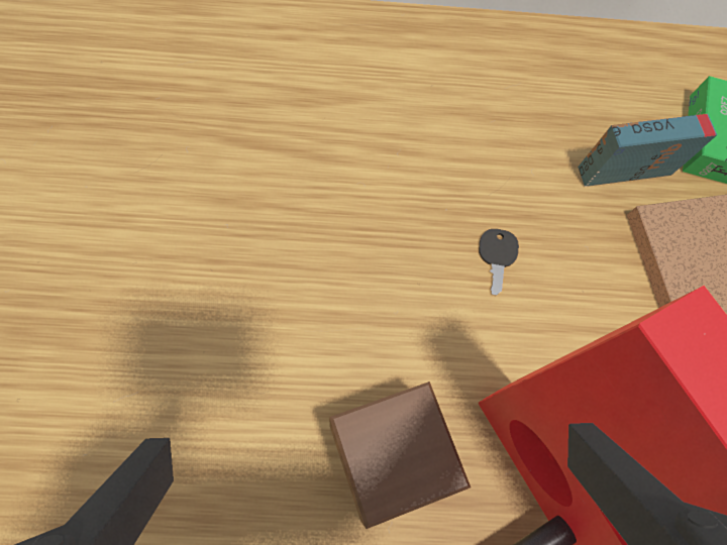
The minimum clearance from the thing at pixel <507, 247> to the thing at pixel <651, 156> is 58 millimeters.
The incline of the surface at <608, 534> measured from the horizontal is 90°.
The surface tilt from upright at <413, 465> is 90°.
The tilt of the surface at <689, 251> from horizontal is 0°.
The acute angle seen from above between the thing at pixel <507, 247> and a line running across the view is 80°.
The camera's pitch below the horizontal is 70°.
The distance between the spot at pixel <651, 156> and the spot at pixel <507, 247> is 96 millimeters.
